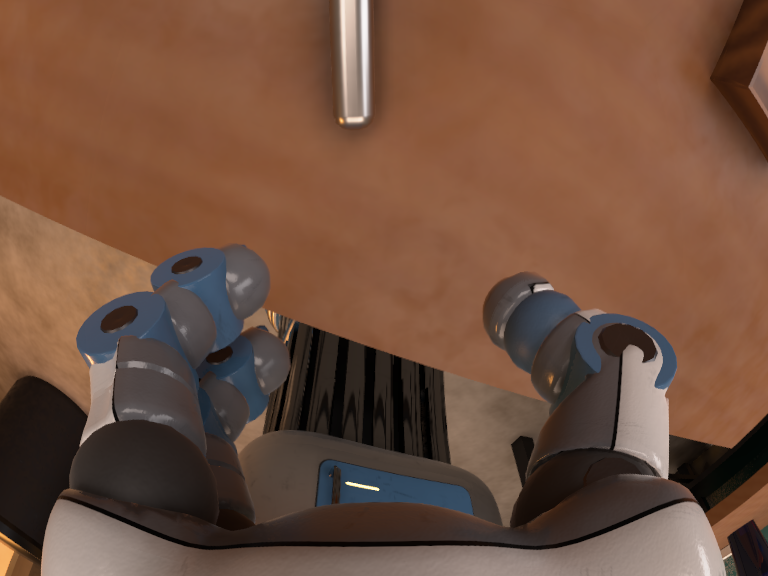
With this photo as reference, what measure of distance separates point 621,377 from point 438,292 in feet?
0.568

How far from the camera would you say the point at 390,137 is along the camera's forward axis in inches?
7.28

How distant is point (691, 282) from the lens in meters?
0.234

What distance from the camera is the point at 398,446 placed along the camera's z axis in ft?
1.623

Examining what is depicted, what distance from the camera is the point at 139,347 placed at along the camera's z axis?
2.39 inches

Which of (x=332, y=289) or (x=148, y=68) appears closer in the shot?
(x=148, y=68)

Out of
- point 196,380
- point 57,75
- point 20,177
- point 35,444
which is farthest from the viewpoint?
point 35,444

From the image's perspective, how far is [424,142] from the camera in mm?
186

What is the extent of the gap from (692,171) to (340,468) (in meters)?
0.400

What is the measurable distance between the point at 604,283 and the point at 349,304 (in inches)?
6.88

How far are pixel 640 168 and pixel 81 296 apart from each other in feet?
5.657

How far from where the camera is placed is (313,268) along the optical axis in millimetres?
226

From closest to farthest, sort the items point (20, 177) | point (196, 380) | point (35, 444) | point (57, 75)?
point (196, 380), point (57, 75), point (20, 177), point (35, 444)

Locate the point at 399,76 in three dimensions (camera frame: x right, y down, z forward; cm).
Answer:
(0.8, -10.4, 16.8)

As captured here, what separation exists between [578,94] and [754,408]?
1.837 feet

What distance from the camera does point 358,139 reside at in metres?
0.185

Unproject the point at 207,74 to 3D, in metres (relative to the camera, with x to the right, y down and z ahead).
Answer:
(-0.092, -0.111, 0.162)

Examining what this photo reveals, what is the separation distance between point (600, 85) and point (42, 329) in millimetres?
2123

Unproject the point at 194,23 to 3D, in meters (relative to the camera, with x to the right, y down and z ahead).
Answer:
(-0.097, -0.136, 0.146)

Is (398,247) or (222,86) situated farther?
(398,247)

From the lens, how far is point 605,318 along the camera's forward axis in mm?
82

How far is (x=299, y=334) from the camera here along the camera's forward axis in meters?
0.600

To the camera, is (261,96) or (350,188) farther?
(350,188)
